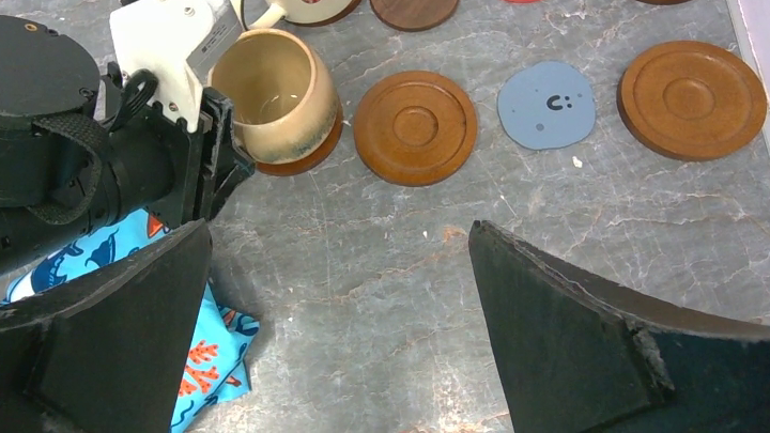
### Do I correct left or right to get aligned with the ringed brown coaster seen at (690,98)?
right

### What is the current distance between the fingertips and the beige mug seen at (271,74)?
26.9 centimeters

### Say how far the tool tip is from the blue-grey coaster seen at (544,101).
33.0 centimeters

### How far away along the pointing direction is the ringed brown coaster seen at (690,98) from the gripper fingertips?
21.6 centimeters

